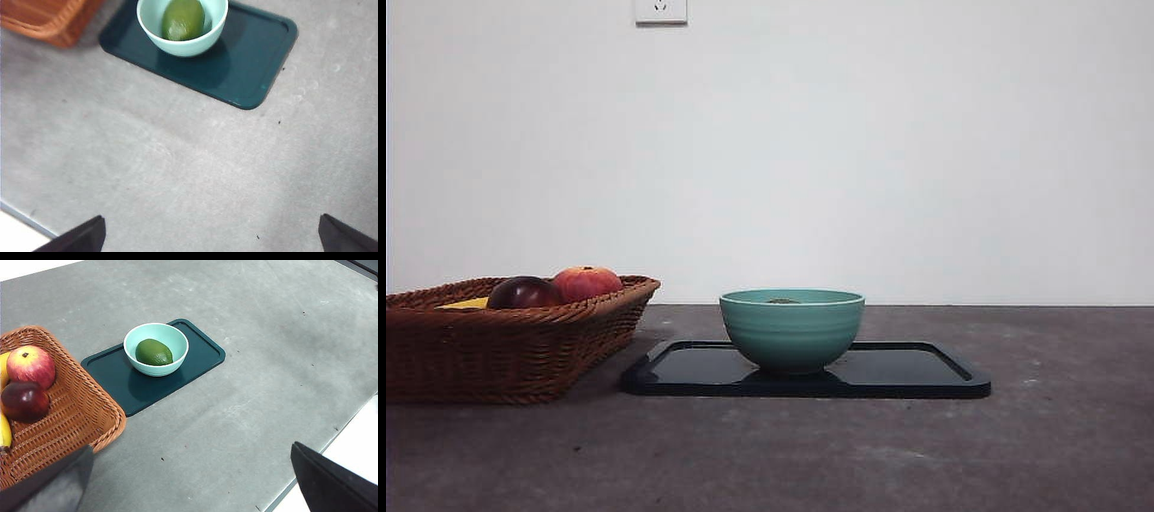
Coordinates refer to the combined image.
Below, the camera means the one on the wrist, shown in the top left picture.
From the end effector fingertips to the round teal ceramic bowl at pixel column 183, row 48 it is 30.9cm.
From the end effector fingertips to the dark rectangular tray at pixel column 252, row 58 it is 34.9cm.
